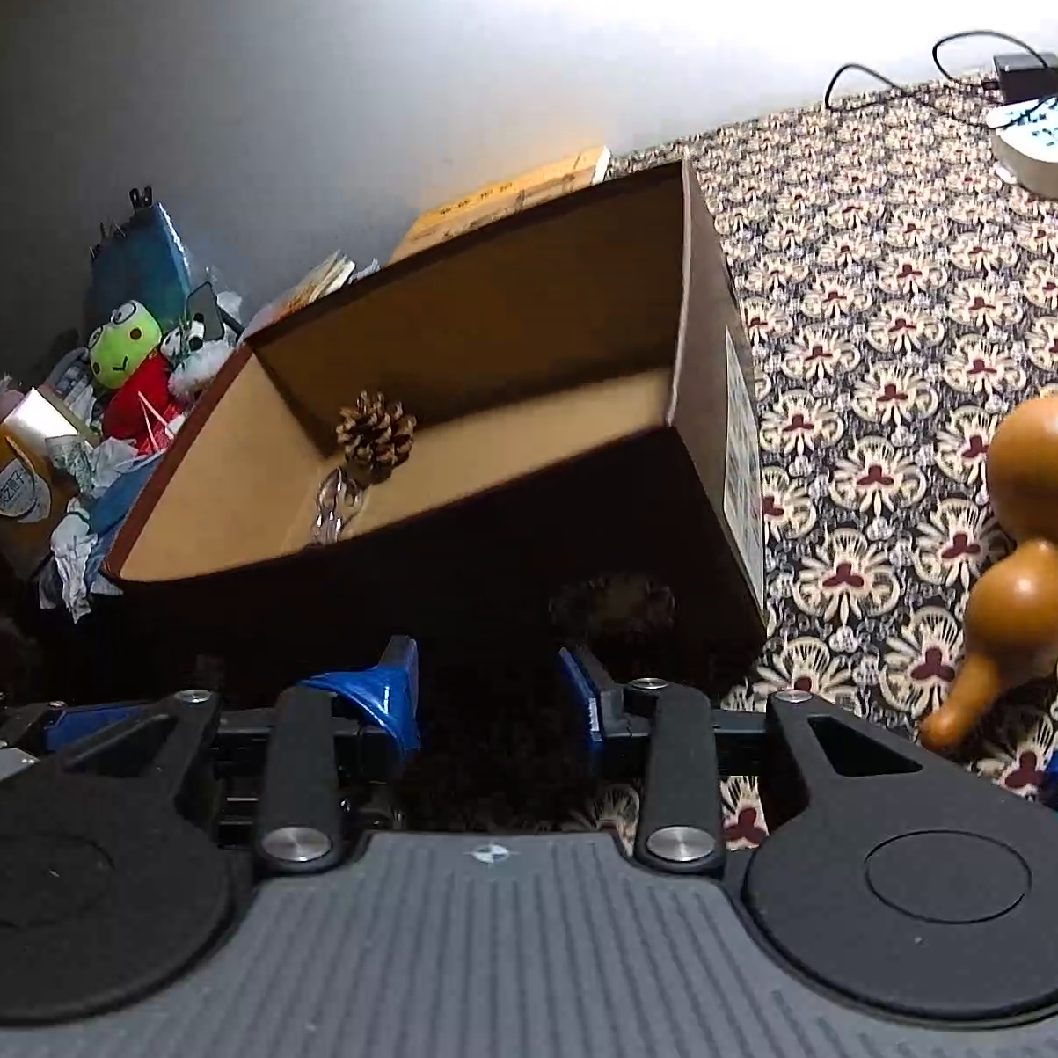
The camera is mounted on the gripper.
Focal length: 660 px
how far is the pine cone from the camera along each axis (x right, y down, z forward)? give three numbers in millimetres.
(-74, -39, 405)
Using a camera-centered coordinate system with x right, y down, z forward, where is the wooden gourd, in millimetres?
(172, -10, 147)
